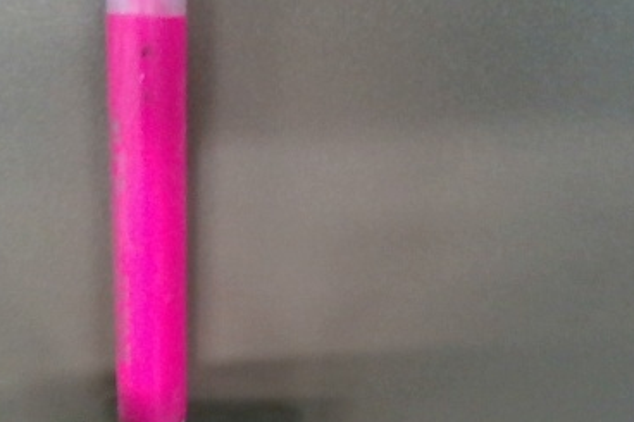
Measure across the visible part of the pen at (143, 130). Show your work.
True size ≈ 1.5 cm
Edges: (111, 130), (186, 130)
Size in the image = 186 - 111 = 75 px
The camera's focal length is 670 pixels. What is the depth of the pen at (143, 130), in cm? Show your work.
Distance = focal length · true size / size in the image = 670 · 1.5 / 75 = 13.4 cm
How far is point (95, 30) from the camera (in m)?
0.14
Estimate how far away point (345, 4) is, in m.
0.13
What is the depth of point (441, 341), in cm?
15.5
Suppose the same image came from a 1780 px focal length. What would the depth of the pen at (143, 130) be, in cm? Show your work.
Distance = focal length · true size / size in the image = 1780 · 1.5 / 75 = 35.6 cm
